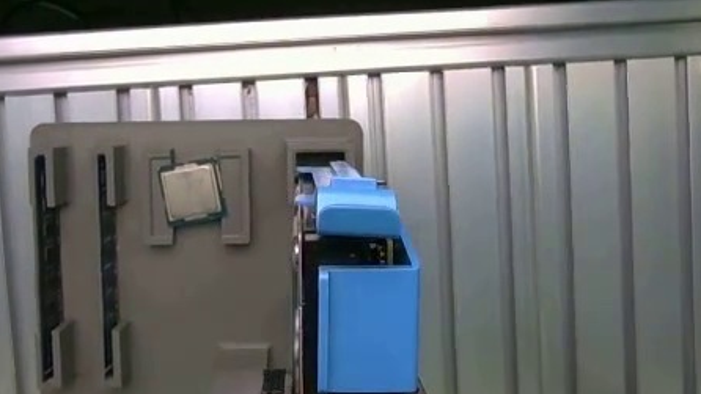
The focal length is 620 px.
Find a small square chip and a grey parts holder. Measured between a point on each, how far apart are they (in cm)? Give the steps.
Small square chip: at (190, 186), depth ~ 37.6 cm
Grey parts holder: at (156, 305), depth ~ 39.1 cm
Gap in the image plane ~ 8.0 cm
Depth gap = 39.1 - 37.6 = 1.5 cm
Straight-line distance = sqrt(gap in the image plane**2 + depth gap**2) = sqrt(8.0**2 + 1.5**2) = 8.1 cm
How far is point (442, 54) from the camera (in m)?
0.396
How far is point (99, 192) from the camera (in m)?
0.369
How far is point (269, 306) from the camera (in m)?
0.392
